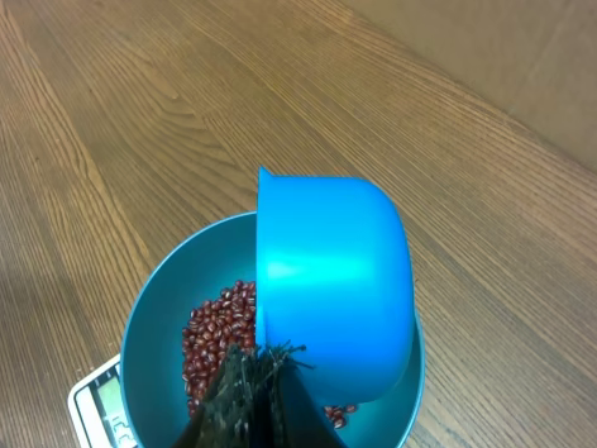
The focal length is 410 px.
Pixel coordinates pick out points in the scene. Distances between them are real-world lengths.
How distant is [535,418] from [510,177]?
206 millimetres

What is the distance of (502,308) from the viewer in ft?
1.09

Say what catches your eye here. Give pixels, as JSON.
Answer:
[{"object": "blue scoop", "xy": [330, 282]}]

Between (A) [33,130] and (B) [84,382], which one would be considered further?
(A) [33,130]

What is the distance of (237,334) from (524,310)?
0.22 meters

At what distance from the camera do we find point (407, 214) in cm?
37.9

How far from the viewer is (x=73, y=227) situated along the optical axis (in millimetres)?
393

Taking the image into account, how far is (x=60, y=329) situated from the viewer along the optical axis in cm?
34.0

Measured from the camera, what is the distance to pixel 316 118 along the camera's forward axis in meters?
0.45

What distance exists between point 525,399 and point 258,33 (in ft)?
1.59

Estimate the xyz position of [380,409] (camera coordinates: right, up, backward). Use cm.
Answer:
(4.8, -11.0, -24.7)

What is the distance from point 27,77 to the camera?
1.694 feet

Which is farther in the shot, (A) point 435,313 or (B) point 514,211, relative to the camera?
(B) point 514,211

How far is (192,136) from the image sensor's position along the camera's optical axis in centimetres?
44.4

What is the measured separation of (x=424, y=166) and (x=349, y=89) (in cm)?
13.0

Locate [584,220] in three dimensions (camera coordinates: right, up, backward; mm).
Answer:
(244, 3, -366)

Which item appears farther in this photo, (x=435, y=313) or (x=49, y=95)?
(x=49, y=95)

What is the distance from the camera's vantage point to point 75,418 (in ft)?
0.95
